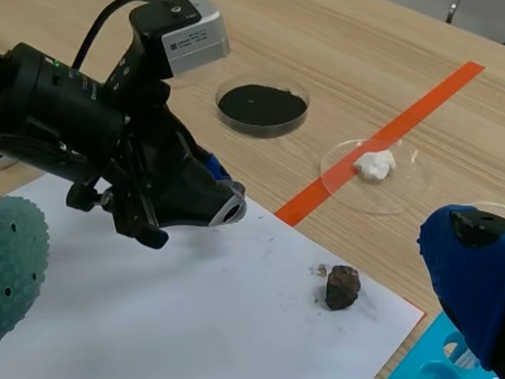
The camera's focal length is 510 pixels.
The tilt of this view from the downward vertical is 46 degrees.
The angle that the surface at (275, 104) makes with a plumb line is 89 degrees.
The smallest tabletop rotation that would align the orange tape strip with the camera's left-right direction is 46 degrees.
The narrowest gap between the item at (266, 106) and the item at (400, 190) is 4 cm.
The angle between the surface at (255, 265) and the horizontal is 1 degree.
